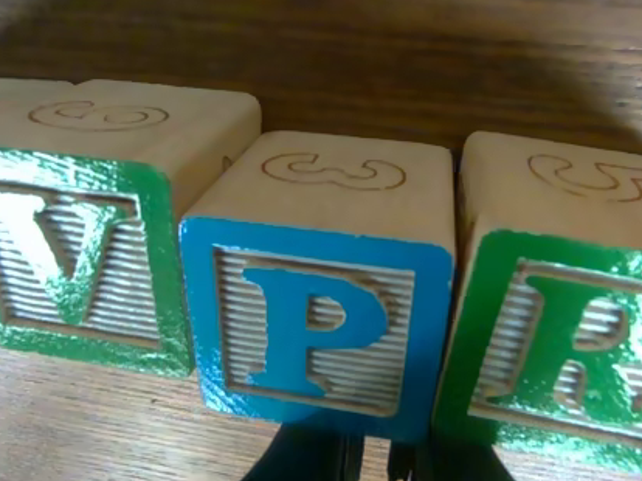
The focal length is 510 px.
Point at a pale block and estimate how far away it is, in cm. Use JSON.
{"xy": [318, 231], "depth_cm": 5.3}
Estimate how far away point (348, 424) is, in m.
0.065
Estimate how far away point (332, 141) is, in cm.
7.7
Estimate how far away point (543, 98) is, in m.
0.073
